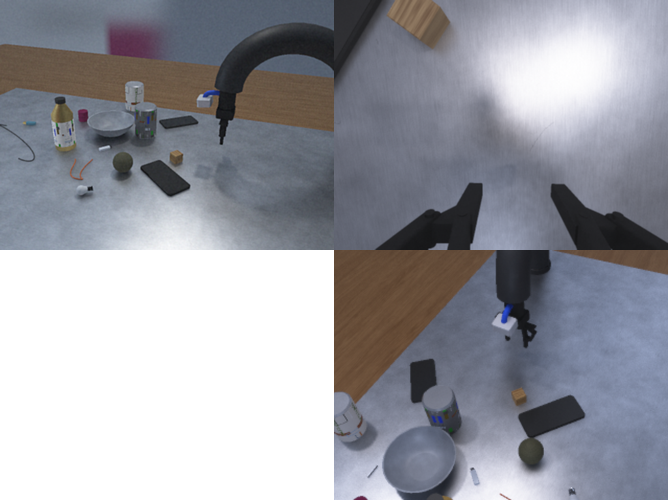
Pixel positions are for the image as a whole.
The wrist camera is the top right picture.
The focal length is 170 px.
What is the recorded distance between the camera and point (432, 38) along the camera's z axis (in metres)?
0.14

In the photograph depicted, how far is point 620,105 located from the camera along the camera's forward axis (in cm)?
16.7

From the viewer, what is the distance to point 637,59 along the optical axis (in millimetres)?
160

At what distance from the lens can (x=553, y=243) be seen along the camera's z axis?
0.19 meters

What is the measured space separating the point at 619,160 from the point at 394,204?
23.6 centimetres

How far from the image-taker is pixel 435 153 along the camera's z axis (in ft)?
0.57

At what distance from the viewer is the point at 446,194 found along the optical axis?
0.593ft

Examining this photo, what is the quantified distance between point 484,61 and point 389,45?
86mm

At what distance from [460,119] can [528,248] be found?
16.0cm

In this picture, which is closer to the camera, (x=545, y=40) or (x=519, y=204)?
(x=545, y=40)

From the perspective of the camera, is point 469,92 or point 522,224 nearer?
point 469,92

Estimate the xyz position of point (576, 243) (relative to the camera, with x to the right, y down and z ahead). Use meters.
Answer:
(0.033, 0.053, 0.077)

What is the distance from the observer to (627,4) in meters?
0.15

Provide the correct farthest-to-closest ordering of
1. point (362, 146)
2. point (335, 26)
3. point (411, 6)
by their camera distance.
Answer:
point (362, 146)
point (335, 26)
point (411, 6)

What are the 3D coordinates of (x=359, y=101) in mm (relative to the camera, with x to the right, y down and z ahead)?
(-134, -22, 164)

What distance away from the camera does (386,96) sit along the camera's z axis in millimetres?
164

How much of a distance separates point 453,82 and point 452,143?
2.32 inches

